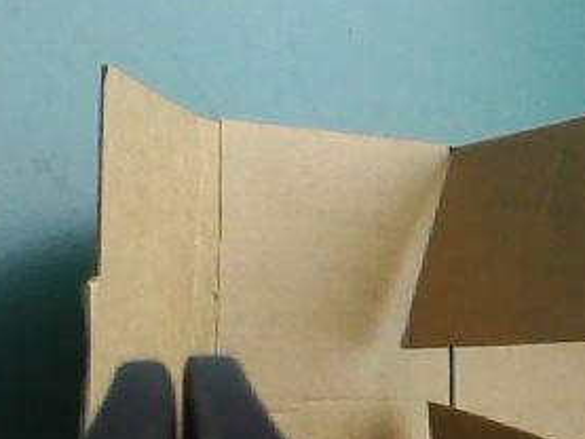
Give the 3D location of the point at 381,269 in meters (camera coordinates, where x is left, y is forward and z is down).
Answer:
(-0.031, 0.375, 0.017)

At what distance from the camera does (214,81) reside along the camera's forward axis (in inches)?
18.54

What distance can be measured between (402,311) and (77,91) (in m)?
0.16

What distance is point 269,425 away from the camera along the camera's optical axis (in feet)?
0.32

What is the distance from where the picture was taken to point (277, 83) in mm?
495

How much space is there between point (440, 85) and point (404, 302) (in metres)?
0.21

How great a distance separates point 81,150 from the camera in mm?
414

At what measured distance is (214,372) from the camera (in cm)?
11.3

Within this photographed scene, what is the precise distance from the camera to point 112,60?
0.44 meters

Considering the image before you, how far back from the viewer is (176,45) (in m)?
0.47

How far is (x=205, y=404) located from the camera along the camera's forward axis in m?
0.10

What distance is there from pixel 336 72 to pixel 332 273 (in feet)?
0.60

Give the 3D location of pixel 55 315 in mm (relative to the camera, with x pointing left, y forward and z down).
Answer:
(87, 380, 36)

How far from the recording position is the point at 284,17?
20.27 inches

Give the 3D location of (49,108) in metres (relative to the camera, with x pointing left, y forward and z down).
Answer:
(0.098, 0.413, -0.045)
